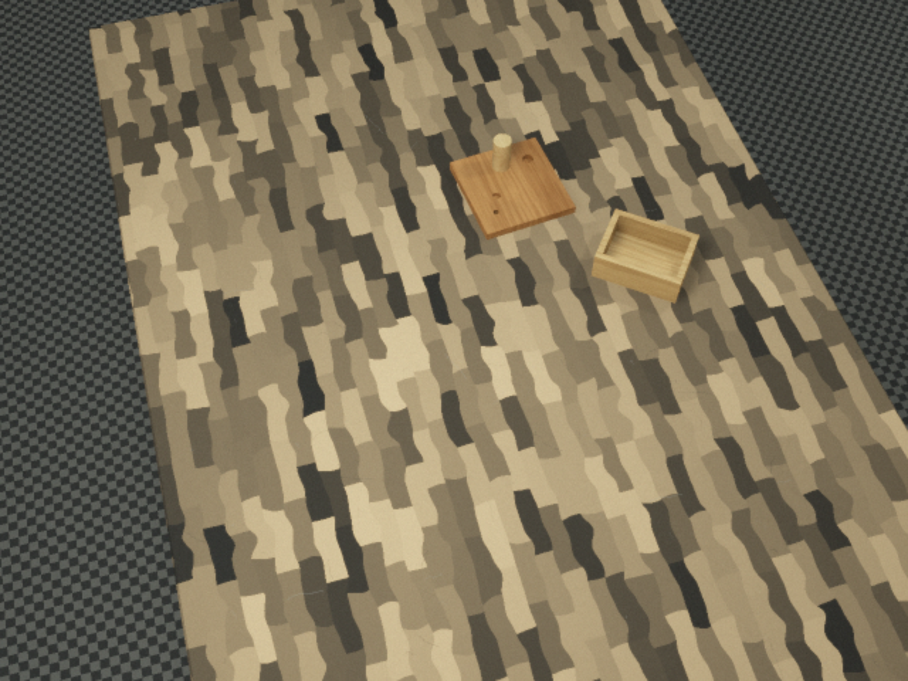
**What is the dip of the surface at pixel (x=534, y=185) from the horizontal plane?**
0°.

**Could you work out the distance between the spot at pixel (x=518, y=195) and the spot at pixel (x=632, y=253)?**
12.6 centimeters.

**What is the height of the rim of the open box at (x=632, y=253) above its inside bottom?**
2.4 centimeters.

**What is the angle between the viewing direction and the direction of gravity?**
33°.

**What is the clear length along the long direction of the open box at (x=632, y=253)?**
7.1 centimeters.

